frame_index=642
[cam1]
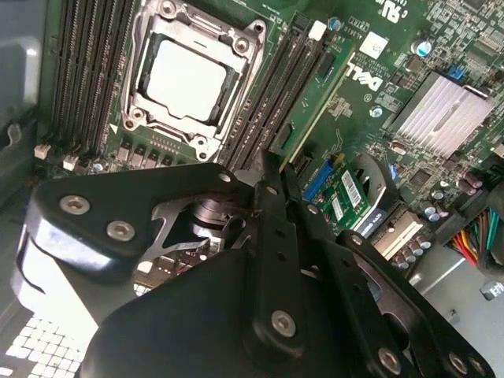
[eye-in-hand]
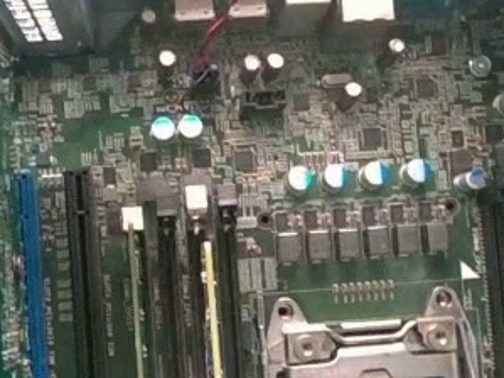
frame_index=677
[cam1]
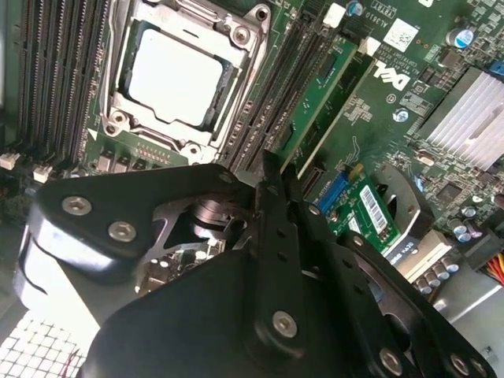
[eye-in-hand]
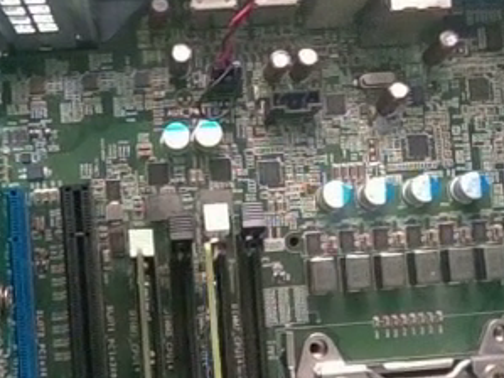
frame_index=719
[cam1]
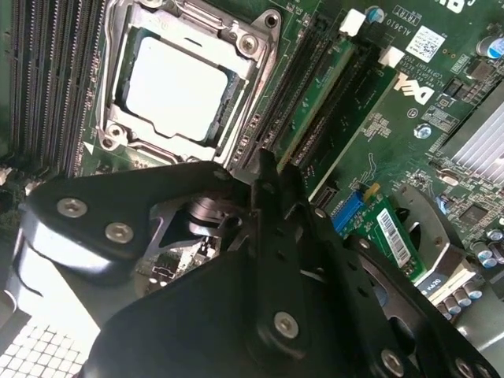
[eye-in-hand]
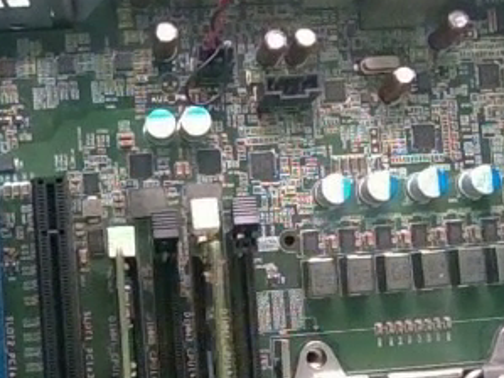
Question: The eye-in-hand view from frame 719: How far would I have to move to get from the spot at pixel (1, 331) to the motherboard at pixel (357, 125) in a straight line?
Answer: 112 mm.

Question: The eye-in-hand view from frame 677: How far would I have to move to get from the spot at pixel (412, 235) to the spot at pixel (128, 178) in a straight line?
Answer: 87 mm.

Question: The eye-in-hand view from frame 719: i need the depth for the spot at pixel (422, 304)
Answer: 188 mm.

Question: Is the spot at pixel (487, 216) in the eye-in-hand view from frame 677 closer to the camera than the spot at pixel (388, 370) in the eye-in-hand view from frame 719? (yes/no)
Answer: No.

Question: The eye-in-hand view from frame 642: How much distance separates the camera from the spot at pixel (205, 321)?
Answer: 226 mm.

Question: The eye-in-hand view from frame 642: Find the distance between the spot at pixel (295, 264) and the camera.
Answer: 235 mm.

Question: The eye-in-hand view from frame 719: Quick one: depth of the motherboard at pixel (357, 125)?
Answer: 193 mm.

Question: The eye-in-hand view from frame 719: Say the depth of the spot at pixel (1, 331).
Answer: 167 mm.

